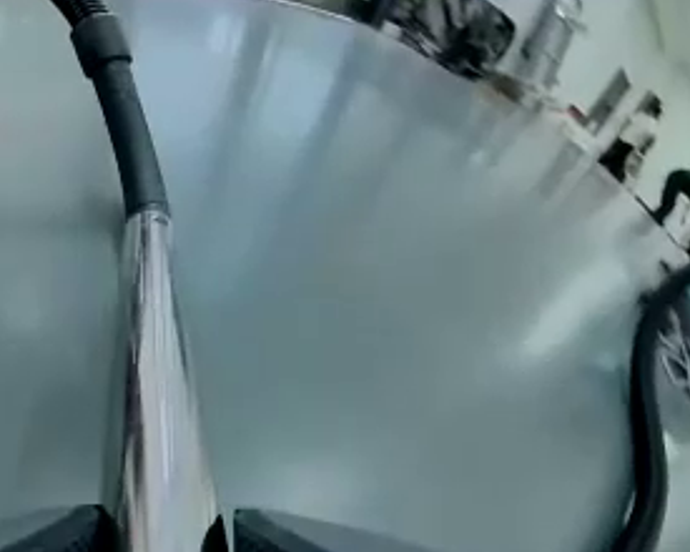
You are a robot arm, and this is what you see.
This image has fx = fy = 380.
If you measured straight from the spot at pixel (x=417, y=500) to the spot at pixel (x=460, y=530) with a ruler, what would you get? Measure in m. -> 0.041 m or so.
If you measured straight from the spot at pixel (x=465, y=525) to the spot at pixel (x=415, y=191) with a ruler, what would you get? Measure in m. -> 0.451 m or so.
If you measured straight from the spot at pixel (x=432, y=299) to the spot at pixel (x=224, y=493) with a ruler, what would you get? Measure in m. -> 0.292 m or so.
